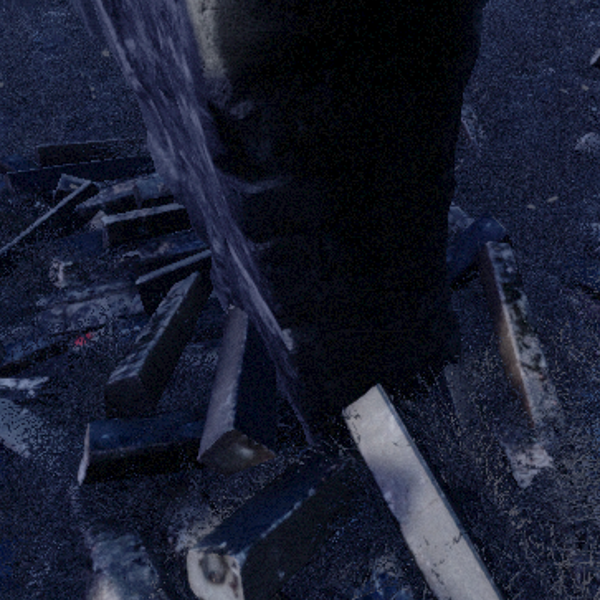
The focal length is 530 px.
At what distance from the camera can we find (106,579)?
2.19 meters

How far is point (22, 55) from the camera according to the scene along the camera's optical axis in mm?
8399

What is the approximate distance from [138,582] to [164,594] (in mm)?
150

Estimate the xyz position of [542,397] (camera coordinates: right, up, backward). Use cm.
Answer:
(114, -45, -242)

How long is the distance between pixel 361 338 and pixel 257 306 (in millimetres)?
536

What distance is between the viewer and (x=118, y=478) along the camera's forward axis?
2.44m

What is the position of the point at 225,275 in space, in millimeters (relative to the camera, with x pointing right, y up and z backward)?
(-433, 168, -3292)

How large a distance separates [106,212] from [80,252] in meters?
0.52

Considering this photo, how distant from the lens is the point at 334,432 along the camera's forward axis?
8.31 feet

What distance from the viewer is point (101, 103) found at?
6475mm

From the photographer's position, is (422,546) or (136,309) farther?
(136,309)

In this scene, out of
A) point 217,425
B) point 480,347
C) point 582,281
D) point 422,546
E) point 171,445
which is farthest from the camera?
point 582,281

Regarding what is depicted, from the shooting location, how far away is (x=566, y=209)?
136 inches

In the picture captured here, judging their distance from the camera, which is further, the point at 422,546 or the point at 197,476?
the point at 197,476

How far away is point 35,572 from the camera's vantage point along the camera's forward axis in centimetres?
235

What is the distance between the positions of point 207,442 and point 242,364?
0.43m

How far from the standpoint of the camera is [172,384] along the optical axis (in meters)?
3.18

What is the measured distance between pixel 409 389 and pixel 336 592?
911 millimetres

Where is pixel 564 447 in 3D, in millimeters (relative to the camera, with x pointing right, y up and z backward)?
(1186, -648, -2312)

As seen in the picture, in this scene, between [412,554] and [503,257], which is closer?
[412,554]

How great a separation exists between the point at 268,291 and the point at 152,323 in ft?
4.25

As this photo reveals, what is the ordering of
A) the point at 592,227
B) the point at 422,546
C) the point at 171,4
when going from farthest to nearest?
the point at 592,227, the point at 422,546, the point at 171,4

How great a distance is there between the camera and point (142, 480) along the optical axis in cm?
263
